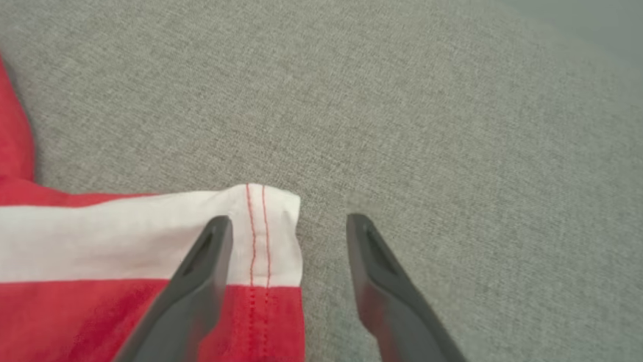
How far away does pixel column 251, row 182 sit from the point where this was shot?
about 0.138 m
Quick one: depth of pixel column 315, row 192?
about 0.144 m
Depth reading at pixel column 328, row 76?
about 0.173 m
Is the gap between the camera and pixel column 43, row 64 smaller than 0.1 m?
nope
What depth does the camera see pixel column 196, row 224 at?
about 0.109 m
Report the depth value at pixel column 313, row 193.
about 0.143 m
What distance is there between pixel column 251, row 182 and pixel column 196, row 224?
about 0.034 m
